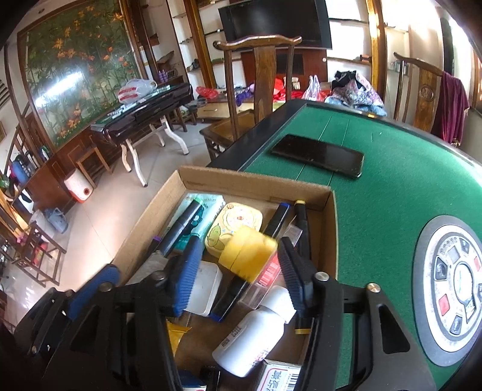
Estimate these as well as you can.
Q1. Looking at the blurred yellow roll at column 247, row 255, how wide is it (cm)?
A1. That'd be about 3.5cm.

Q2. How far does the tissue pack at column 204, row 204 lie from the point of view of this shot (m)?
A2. 0.201m from the camera.

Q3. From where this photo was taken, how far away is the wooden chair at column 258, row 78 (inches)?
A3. Close to 26.1in.

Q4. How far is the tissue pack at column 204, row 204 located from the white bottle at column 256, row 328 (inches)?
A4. Around 5.4in, point to point.

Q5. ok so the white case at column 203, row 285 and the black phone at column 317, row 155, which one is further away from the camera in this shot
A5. Looks like the black phone.

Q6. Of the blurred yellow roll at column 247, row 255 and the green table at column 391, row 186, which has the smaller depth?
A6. The blurred yellow roll is closer.

